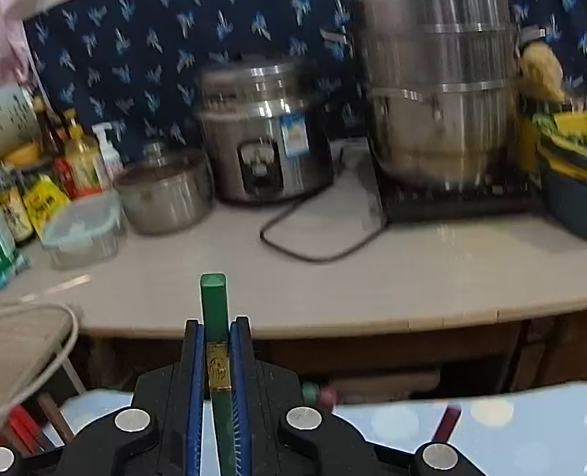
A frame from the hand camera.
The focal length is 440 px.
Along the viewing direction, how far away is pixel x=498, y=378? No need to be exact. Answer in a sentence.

That's 767 millimetres.

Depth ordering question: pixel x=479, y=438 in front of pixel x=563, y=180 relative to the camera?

yes

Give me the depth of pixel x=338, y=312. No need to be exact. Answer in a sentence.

It's 535 millimetres away.

